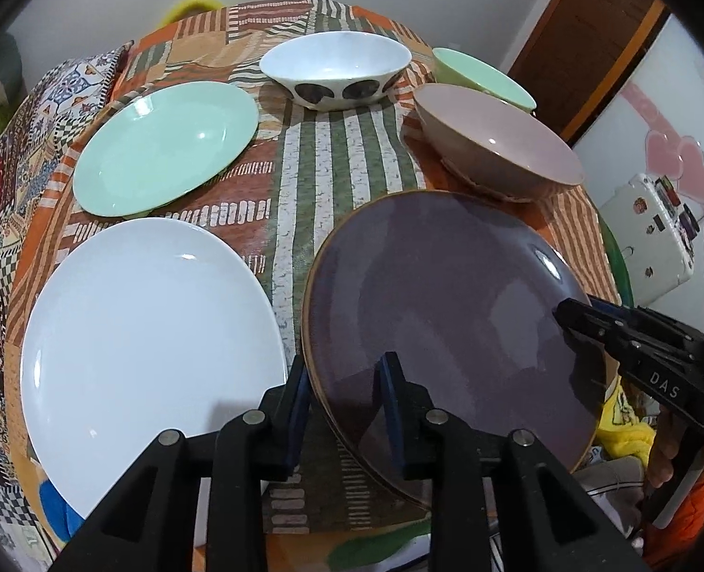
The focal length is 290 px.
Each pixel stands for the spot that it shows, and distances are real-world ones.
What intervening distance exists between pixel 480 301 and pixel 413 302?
0.044 meters

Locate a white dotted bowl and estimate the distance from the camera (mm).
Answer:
(334, 70), 254 mm

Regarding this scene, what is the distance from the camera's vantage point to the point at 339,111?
223 millimetres

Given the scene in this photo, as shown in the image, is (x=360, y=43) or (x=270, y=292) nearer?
(x=270, y=292)

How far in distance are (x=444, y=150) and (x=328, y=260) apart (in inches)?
4.68

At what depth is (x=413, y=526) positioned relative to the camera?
10.2 cm

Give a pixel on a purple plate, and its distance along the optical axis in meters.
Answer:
(442, 315), 0.147 meters

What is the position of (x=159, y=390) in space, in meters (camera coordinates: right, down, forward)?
(-0.101, 0.054, 0.119)

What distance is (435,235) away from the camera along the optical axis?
0.165 m

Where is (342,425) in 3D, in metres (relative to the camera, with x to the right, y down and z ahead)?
(-0.004, 0.053, 0.102)

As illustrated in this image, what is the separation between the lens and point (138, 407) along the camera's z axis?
11.2 centimetres

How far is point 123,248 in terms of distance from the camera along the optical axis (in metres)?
0.139

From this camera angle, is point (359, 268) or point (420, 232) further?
point (420, 232)

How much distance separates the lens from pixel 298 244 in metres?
0.165

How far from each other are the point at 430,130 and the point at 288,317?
15.7 centimetres

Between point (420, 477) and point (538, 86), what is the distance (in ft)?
7.726

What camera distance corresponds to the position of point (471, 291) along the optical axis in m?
0.157

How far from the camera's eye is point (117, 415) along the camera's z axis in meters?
0.106

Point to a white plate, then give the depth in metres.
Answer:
[146, 333], 0.129 metres

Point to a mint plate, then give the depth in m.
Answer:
[165, 145], 0.195 m

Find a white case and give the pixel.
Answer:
(649,235)
